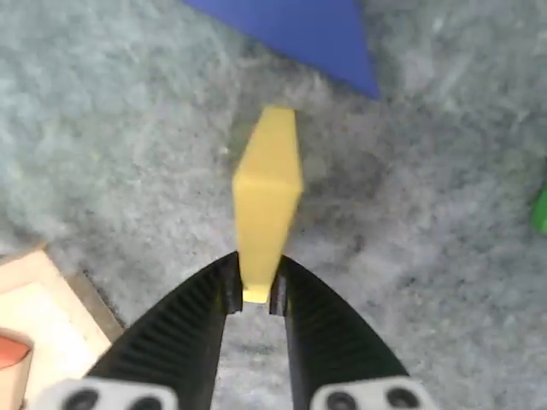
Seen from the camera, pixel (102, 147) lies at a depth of 12 centimetres.
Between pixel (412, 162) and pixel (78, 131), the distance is 10 centimetres.
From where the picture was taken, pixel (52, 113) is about 12 centimetres away.
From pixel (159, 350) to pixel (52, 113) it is 8 centimetres.
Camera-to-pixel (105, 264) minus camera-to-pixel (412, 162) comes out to 2 centimetres.
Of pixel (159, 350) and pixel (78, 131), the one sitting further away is pixel (78, 131).
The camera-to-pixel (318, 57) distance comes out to 10 centimetres.
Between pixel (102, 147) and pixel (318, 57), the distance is 7 centimetres.
